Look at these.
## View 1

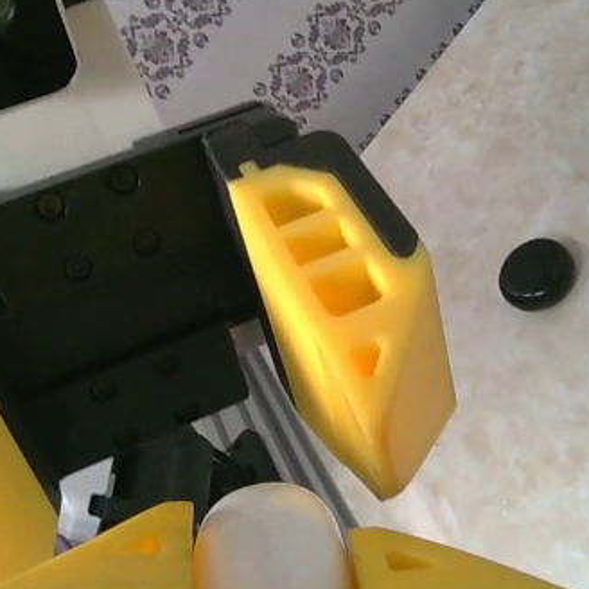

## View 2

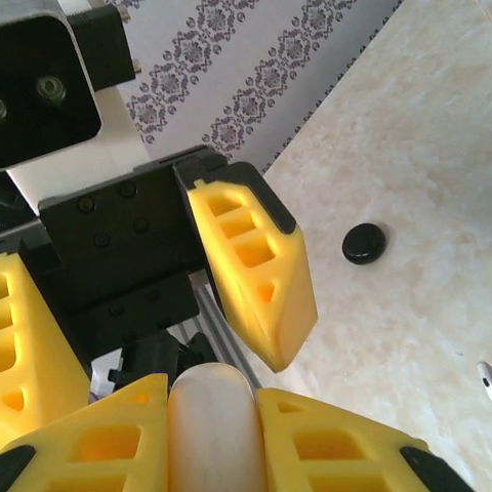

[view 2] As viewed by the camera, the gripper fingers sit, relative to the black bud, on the left.
